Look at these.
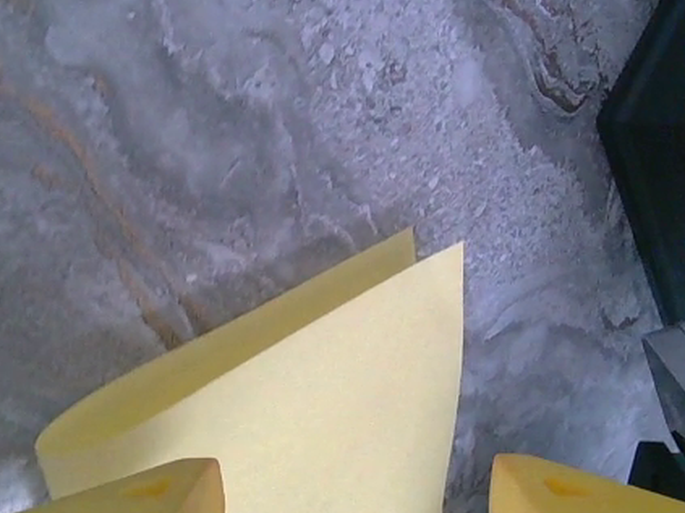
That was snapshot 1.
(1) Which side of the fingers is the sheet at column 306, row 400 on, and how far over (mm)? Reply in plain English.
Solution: 10 millimeters to the left, more or less.
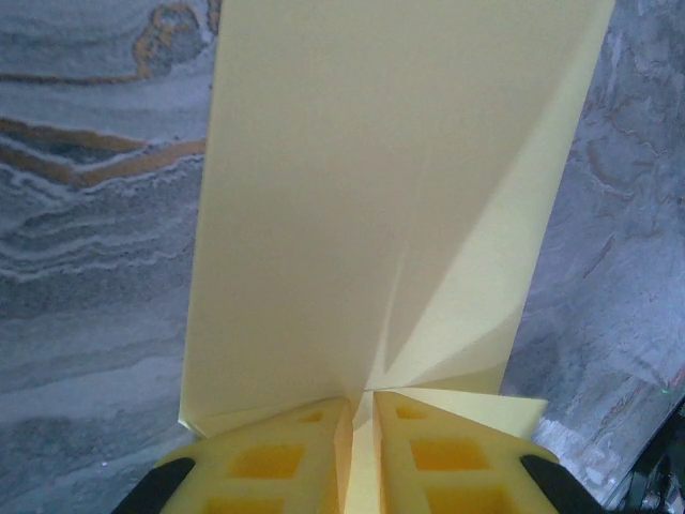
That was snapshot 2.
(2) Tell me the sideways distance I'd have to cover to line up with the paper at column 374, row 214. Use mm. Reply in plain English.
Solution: I'd say 4 millimeters to the right.
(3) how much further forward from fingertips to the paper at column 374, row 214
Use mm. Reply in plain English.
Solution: Still 8 millimeters.
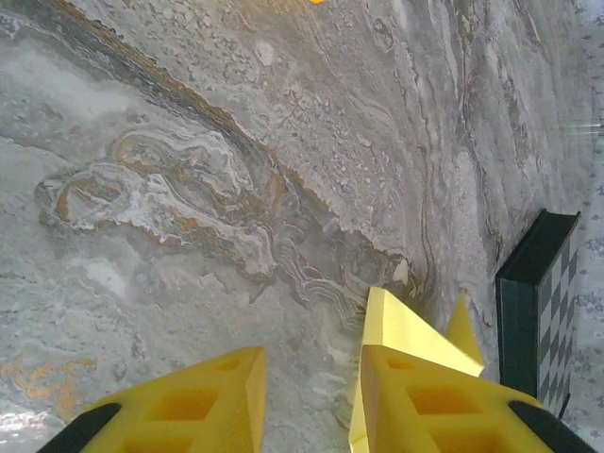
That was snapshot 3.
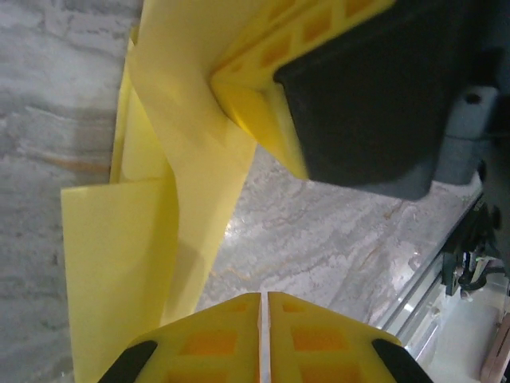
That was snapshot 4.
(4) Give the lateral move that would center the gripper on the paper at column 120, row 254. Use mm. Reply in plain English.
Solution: About 40 millimeters to the left, I think.
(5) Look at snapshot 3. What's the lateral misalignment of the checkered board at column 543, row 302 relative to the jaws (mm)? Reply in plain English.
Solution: 263 millimeters to the right, roughly.
